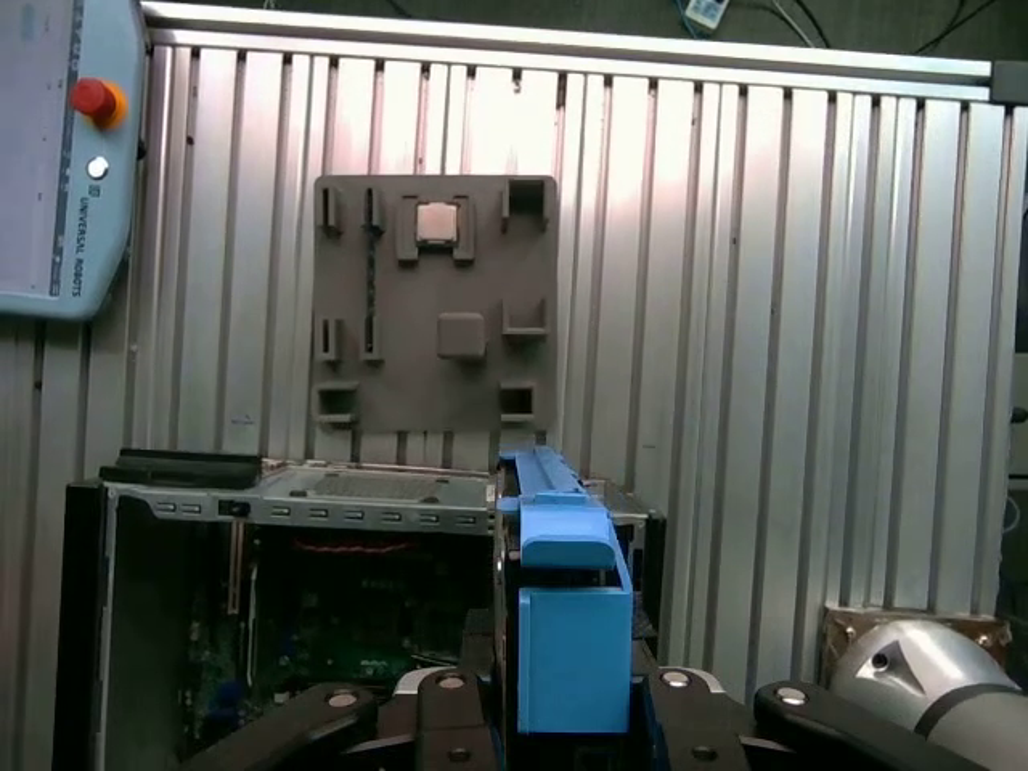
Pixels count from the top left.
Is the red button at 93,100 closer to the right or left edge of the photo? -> left
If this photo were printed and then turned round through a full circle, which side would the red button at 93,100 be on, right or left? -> left
